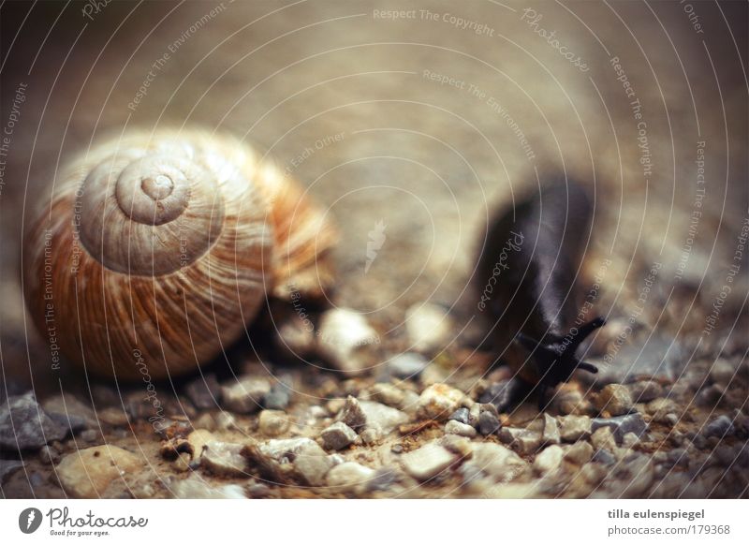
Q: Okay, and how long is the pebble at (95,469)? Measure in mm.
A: approximately 11 millimetres
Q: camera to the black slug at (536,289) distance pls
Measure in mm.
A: approximately 135 millimetres
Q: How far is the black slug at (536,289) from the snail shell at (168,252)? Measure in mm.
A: approximately 49 millimetres
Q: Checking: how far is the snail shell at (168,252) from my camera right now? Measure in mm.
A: approximately 130 millimetres
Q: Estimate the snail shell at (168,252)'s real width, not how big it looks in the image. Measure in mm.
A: approximately 39 millimetres
